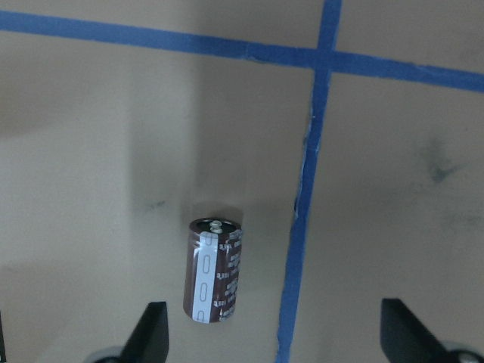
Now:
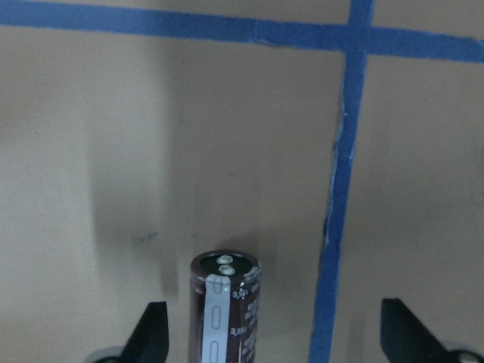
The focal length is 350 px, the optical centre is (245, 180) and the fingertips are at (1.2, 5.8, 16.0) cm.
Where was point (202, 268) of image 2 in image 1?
[197, 228]
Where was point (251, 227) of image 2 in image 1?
[238, 201]
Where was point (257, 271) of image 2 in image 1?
[239, 232]
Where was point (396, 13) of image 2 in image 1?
[354, 42]
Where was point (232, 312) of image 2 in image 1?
[219, 260]
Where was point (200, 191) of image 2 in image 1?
[199, 171]
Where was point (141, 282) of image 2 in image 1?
[150, 240]
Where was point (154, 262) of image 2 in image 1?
[161, 224]
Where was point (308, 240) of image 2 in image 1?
[282, 214]
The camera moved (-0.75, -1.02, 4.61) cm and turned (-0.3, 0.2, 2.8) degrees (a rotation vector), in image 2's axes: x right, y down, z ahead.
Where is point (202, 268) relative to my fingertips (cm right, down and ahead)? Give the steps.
Match in image 1: (197, 228)
Lens distortion: small
Without the rotation = (197, 228) rotated by (0.3, -0.2, -2.8) degrees = (198, 228)
Shift in y = 228 - 268 = -40 px
Pixels from centre = 228 - 180 = 48 px
Depth = (focal length * move down - pixels from centre * move ahead) / shift = (350 * (-1.02) - 48 * 4.61) / (-40) = (-357 - 221.28) / (-40) = -578.28 / (-40) = 14.5 cm
Right of the camera = (x - centre x) * depth / focal length = (202 - 245) * 14.5 / 350 = -1.8 cm
Down from the camera = (y - centre y) * depth / focal length = (268 - 180) * 14.5 / 350 = 3.6 cm
Offset = (right, down, depth) - fingertips = (-1.8, 3.6, 14.5) - (1.2, 5.8, 16.0) = (-3.0, -2.2, -1.5) cm
Between the fingers? no
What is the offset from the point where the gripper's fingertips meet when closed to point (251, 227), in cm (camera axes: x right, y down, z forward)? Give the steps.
Match in image 1: (238, 201)
Lens distortion: small
Without the rotation = (238, 201) rotated by (0.3, -0.2, -2.8) degrees = (238, 200)
Shift in y = 200 - 227 = -27 px
Pixels from centre = 200 - 180 = 20 px
Depth = (focal length * move down - pixels from centre * move ahead) / shift = (350 * (-1.02) - 20 * 4.61) / (-27) = (-357 - 92.2) / (-27) = -449.2 / (-27) = 16.6 cm
Right of the camera = (x - centre x) * depth / focal length = (251 - 245) * 16.6 / 350 = 0.3 cm
Down from the camera = (y - centre y) * depth / focal length = (227 - 180) * 16.6 / 350 = 2.2 cm
Offset = (right, down, depth) - fingertips = (0.3, 2.2, 16.6) - (1.2, 5.8, 16.0) = (-0.9, -3.6, 0.6) cm
Between the fingers? no
